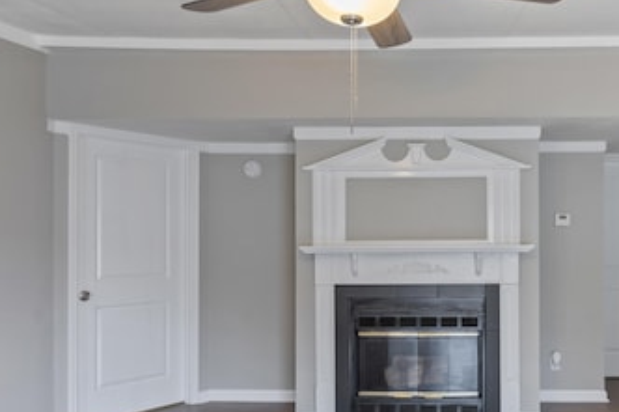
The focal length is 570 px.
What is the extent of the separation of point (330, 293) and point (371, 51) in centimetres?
154

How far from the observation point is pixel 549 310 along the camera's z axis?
4.07m

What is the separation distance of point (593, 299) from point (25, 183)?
3835 mm

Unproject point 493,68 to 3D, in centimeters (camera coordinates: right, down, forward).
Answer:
(110, -82, 330)

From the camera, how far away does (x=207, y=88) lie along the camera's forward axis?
11.9 ft

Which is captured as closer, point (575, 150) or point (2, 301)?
point (2, 301)

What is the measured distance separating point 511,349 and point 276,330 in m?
1.79

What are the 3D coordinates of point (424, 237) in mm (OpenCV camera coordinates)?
(769, 212, 3707)

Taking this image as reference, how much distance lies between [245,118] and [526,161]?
1804 mm

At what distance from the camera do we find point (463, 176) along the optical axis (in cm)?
366

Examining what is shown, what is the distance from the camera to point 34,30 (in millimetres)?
3592

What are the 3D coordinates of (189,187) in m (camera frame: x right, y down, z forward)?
(-0.85, -0.13, 4.52)

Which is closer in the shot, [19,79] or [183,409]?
[19,79]

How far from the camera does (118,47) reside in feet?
12.1

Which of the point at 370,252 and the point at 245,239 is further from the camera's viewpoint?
the point at 245,239

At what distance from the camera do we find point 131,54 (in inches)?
146

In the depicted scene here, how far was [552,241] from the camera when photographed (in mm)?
4106

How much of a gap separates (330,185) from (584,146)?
195cm

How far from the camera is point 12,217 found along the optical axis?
11.6 ft

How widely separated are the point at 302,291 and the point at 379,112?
4.18 feet

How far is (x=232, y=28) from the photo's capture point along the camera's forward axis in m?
3.34
